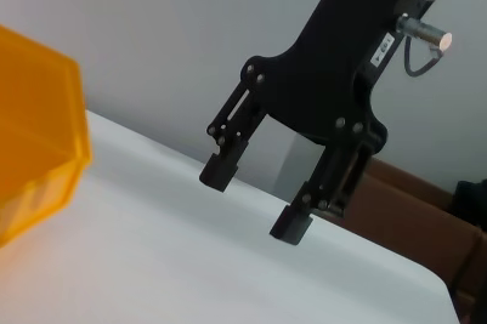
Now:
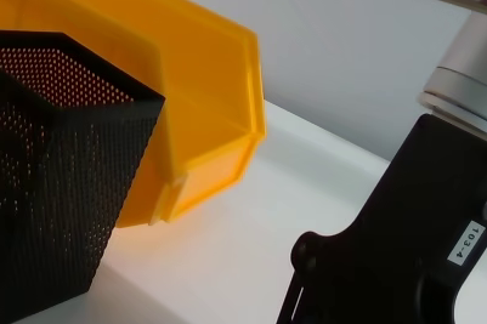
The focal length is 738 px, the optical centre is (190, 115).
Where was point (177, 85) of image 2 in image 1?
[1, 114]
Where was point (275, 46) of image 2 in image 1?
[109, 67]
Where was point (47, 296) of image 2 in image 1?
out of view
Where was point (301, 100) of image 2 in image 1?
[137, 118]
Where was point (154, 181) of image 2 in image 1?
out of view
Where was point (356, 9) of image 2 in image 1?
[184, 30]
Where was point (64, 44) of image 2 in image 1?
out of view
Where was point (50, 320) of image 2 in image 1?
out of view
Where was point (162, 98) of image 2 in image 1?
out of view
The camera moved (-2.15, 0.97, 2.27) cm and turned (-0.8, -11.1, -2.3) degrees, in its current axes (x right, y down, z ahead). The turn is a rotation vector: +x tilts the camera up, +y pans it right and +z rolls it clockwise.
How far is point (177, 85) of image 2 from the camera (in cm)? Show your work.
In image 1: (1, 114)
Lens distortion: small
With the camera's turn undone = (1, 114) rotated by (0.8, 11.1, 2.3) degrees = (148, 99)
Parallax in x = 148 - 177 = -29 px
Pixels from centre = 148 - 190 = -42 px
Depth = (focal length * move right - pixels from centre * move ahead) / parallax = (738 * (-2.15) - (-42) * 2.27) / (-29) = (-1586.7 - (-95.34)) / (-29) = -1491.36 / (-29) = 51.4 cm
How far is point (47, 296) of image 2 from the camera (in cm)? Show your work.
In image 1: out of view, so can't triangulate
Depth by eye ~ 33.9 cm
